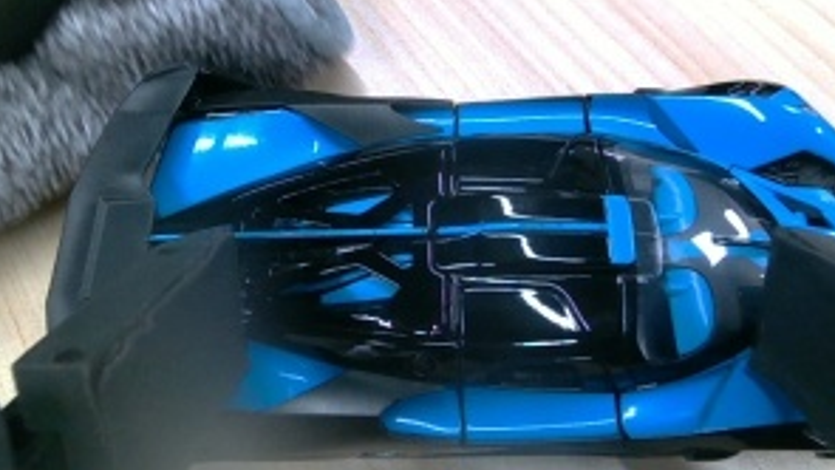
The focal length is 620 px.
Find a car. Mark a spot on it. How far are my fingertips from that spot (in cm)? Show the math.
Where the fingertips would meet: pixel (492, 258), depth: about 11.2 cm
Car: pixel (505, 250), depth: about 9.4 cm
Ahead = object depth - fingertip depth = 9.4 - 11.2 = -1.8 cm
Right of the fingertips: about 0.1 cm
Down from the fingertips: about -0.2 cm
Distance = sqrt(ahead^2 + right^2 + down^2) = sqrt((-1.8)^2 + 0.1^2 + (-0.2)^2) = 1.8 cm
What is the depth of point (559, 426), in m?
0.095
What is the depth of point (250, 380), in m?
0.092
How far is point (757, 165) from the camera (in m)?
0.113
